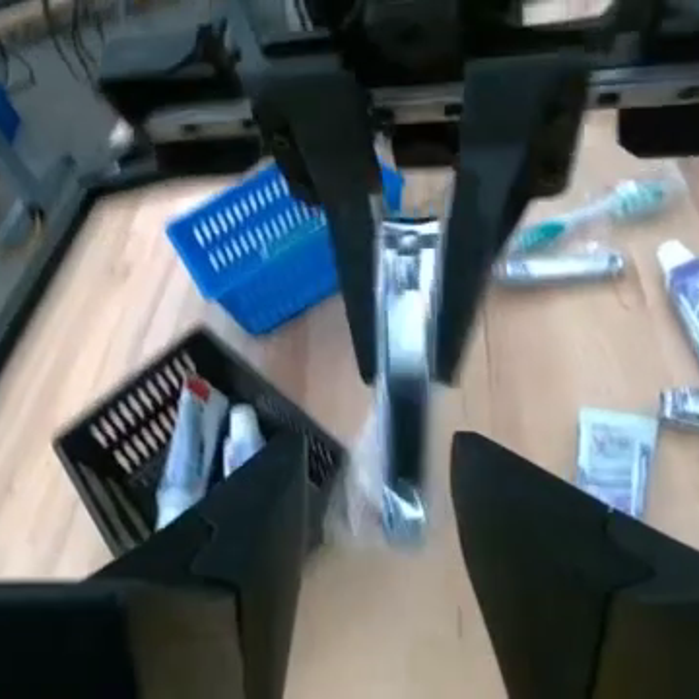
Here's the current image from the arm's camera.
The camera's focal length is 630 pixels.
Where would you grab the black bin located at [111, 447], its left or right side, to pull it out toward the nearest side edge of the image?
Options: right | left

left

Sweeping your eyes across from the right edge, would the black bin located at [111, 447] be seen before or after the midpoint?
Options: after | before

after

